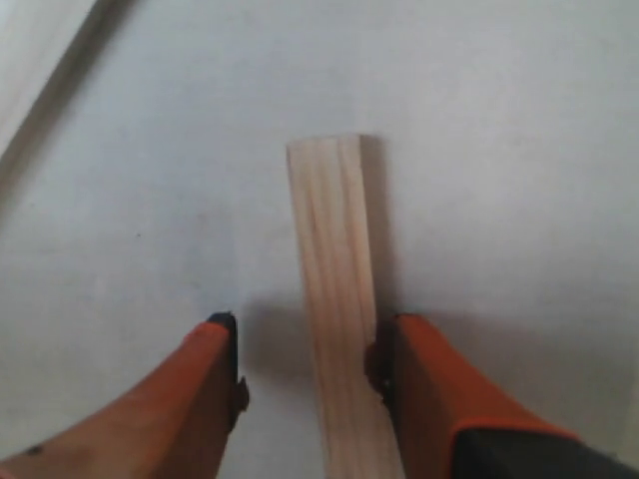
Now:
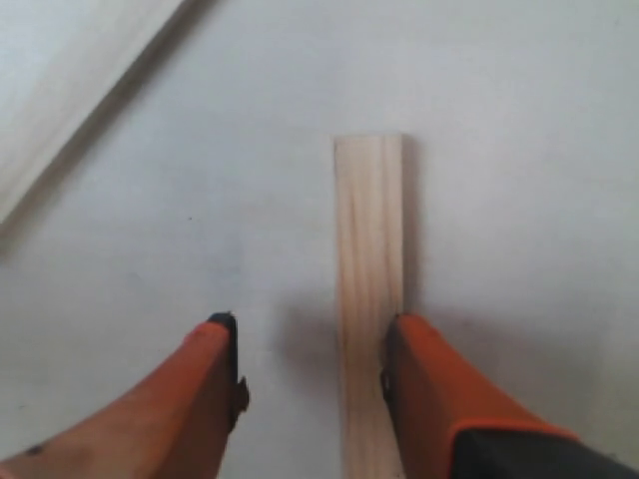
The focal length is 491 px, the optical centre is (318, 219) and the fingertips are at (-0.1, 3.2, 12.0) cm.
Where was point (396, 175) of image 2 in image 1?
[354, 179]
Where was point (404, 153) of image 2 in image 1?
[363, 155]
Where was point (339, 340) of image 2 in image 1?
[311, 345]
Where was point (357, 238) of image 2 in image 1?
[321, 244]
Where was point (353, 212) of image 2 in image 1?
[314, 218]
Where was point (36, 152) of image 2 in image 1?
out of view
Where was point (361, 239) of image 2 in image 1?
[325, 246]
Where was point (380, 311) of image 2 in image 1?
[351, 314]
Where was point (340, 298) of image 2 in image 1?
[308, 304]
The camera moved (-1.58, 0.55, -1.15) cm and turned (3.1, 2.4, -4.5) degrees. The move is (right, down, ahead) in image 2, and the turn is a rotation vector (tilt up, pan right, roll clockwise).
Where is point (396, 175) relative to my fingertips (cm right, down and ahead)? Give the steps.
In image 1: (354, 179)
Lens distortion: small
Without the rotation = (354, 179) rotated by (-3.1, -2.4, 4.5) degrees = (335, 208)
Disparity in x = 335 - 396 = -61 px
Pixels from centre = 335 - 318 = 17 px
Depth = (focal length * move right - pixels from centre * move ahead) / disparity = (491 * (-1.58) - 17 * (-1.15)) / (-61) = (-775.78 - (-19.55)) / (-61) = -756.23 / (-61) = 12.4 cm
Right of the camera = (x - centre x) * depth / focal length = (396 - 318) * 12.4 / 491 = 2.0 cm
Down from the camera = (y - centre y) * depth / focal length = (175 - 219) * 12.4 / 491 = -1.1 cm
From the fingertips = (right, down, depth) - fingertips = (2.0, -1.1, 12.4) - (-0.1, 3.2, 12.0) = (2.1, -4.3, 0.4) cm
Between the fingers? no
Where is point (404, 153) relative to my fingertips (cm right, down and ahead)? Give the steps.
In image 1: (363, 155)
Lens distortion: small
Without the rotation = (363, 155) rotated by (-3.1, -2.4, 4.5) degrees = (346, 185)
Disparity in x = 346 - 404 = -58 px
Pixels from centre = 346 - 318 = 28 px
Depth = (focal length * move right - pixels from centre * move ahead) / disparity = (491 * (-1.58) - 28 * (-1.15)) / (-58) = (-775.78 - (-32.2)) / (-58) = -743.58 / (-58) = 12.8 cm
Right of the camera = (x - centre x) * depth / focal length = (404 - 318) * 12.8 / 491 = 2.2 cm
Down from the camera = (y - centre y) * depth / focal length = (153 - 219) * 12.8 / 491 = -1.7 cm
From the fingertips = (right, down, depth) - fingertips = (2.2, -1.7, 12.8) - (-0.1, 3.2, 12.0) = (2.3, -4.9, 0.8) cm
Between the fingers? no
